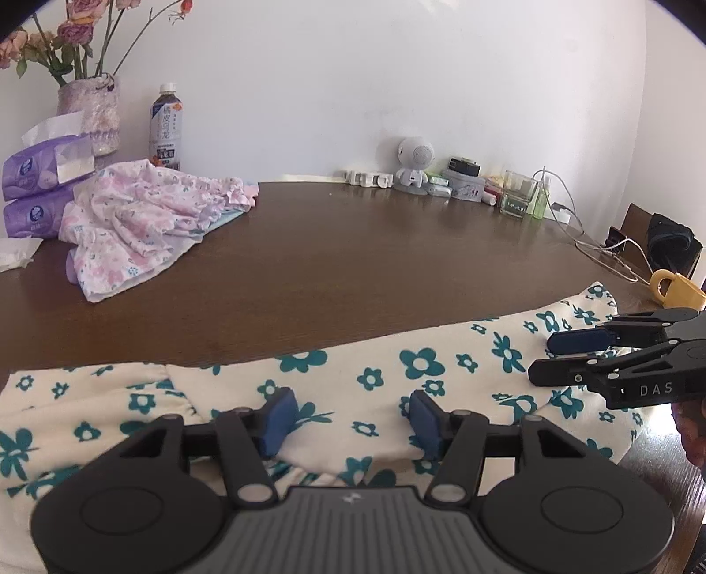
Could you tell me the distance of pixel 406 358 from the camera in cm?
19.7

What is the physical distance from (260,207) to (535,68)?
91.5 cm

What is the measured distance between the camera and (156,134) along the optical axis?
0.432 metres

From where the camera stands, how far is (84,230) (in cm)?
25.6

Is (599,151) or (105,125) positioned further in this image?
(599,151)

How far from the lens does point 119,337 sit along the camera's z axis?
0.191 metres

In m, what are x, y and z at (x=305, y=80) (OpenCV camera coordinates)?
(-0.096, -0.485, 0.532)

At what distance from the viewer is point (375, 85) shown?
0.586 metres

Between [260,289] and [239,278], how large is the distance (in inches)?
1.07

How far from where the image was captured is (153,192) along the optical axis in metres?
0.328

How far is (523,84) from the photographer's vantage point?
0.673 metres

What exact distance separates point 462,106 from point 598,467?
0.875m

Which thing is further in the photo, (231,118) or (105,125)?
(231,118)

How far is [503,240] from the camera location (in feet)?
1.666

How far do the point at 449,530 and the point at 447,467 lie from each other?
22mm

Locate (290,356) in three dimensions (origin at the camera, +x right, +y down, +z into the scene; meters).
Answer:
(-0.036, 0.021, 0.187)

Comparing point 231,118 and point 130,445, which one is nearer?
point 130,445

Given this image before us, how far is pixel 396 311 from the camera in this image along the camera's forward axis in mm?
267

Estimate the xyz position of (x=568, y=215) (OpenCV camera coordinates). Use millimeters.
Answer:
(682, -330, 835)

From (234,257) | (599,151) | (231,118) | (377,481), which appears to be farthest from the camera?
(599,151)

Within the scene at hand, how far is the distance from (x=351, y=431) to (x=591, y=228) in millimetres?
1541

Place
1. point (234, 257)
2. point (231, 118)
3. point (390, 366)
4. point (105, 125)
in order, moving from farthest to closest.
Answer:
1. point (231, 118)
2. point (105, 125)
3. point (234, 257)
4. point (390, 366)
